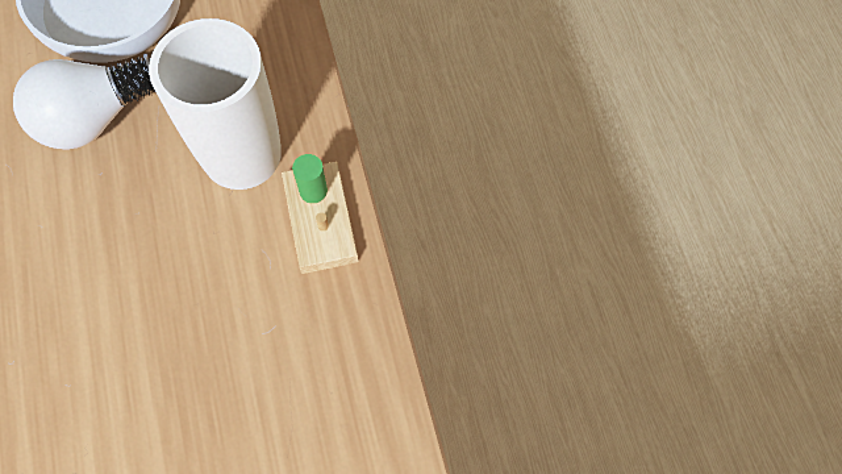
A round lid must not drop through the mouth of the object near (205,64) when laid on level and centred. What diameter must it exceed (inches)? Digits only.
2

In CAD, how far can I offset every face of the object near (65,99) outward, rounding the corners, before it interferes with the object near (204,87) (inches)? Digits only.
1

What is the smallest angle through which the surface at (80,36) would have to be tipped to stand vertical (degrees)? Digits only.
90

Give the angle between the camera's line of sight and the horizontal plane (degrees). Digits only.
68

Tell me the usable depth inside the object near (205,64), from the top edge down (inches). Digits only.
4

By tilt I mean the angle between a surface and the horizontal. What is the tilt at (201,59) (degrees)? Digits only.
89

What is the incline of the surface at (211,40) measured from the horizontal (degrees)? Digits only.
90

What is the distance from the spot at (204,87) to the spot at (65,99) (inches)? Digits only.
3

